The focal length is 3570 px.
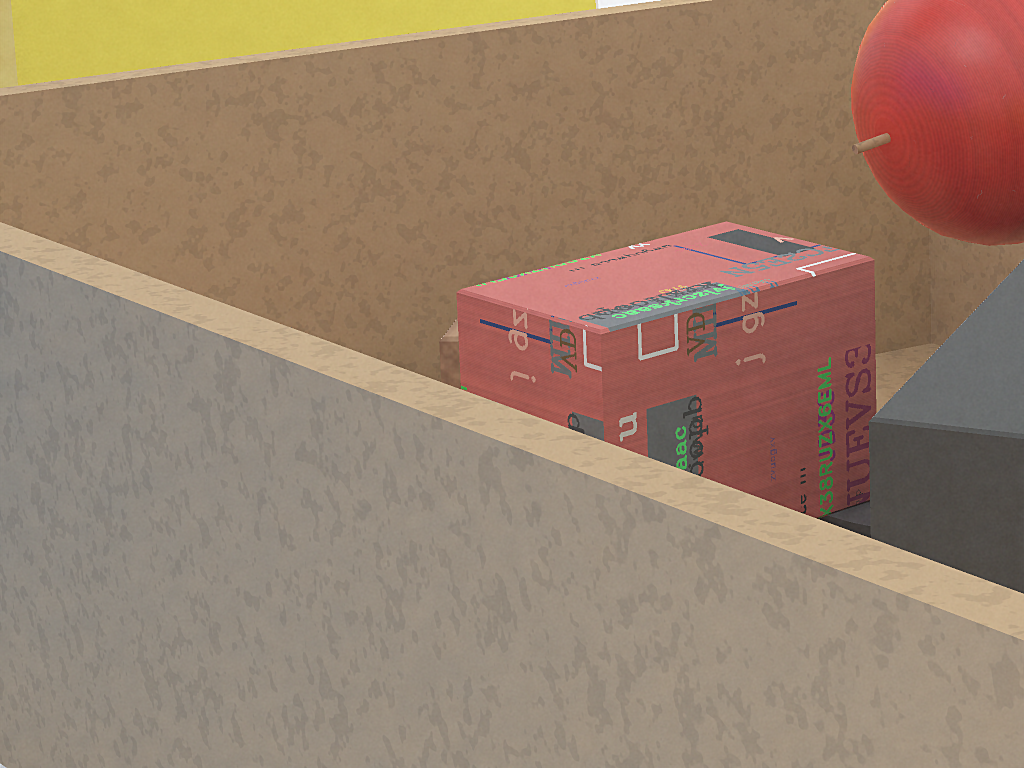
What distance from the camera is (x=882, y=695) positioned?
488 millimetres

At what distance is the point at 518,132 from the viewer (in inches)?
40.50

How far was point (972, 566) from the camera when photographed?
74.4cm

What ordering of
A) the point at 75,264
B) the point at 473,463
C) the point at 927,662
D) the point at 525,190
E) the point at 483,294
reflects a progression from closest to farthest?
the point at 927,662 < the point at 473,463 < the point at 75,264 < the point at 483,294 < the point at 525,190

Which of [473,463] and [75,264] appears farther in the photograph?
[75,264]

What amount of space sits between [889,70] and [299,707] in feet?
1.000

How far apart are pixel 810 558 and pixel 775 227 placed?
589 mm

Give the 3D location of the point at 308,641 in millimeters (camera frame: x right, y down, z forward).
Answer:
(-37, 46, 643)

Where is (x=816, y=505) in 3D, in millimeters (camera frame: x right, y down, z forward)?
(72, 29, 848)

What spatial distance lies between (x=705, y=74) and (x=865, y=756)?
1.911 feet

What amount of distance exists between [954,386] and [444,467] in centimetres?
20.0

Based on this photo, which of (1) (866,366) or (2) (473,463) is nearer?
(2) (473,463)

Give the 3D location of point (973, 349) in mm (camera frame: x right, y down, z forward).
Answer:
(101, -8, 777)

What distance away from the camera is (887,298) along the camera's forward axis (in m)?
1.109

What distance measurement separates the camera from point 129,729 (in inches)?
28.45

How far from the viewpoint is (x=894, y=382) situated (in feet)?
3.524

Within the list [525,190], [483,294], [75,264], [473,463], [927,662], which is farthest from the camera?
[525,190]

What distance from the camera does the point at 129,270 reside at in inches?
28.12

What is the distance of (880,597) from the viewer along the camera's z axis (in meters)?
0.485

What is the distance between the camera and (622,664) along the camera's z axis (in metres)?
0.548

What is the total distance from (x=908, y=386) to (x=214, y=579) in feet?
0.550

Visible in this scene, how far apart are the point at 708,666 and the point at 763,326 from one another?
1.002 feet

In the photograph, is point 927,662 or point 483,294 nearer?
point 927,662
